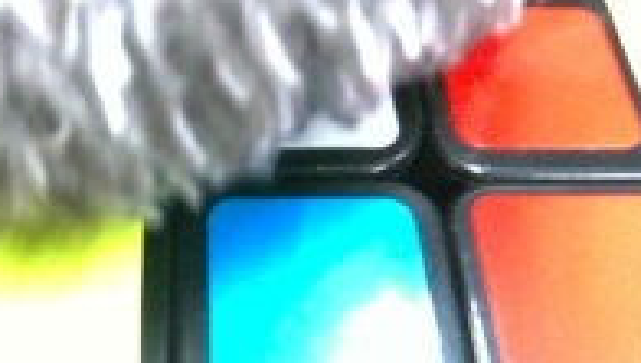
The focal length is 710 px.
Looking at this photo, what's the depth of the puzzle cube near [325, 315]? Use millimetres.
64 millimetres
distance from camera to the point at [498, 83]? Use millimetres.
81 millimetres
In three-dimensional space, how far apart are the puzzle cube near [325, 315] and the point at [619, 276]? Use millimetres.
28 millimetres
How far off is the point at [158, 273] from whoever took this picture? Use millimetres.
64 millimetres
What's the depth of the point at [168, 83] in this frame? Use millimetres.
65 millimetres
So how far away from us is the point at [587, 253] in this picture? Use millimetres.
71 millimetres
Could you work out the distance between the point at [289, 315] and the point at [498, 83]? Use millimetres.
36 millimetres
